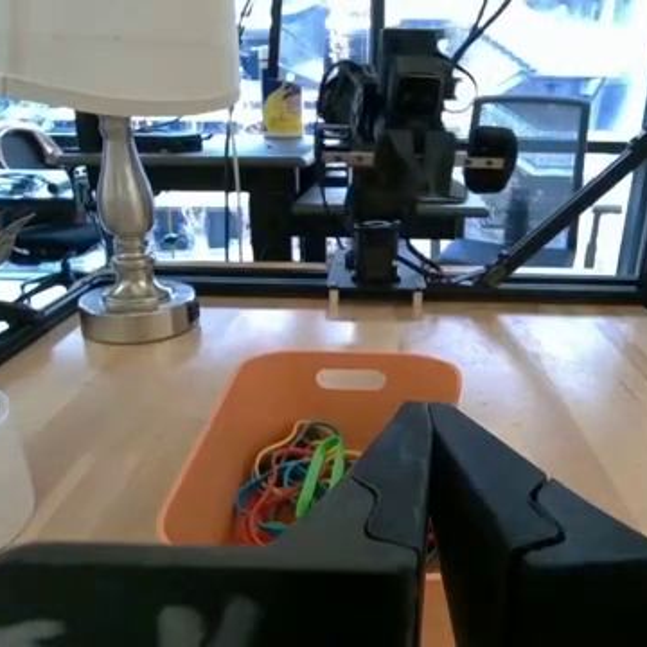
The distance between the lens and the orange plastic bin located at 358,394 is 402 millimeters.
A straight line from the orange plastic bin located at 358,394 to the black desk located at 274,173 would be 984 millimeters long.
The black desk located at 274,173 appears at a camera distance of 1285 millimeters.
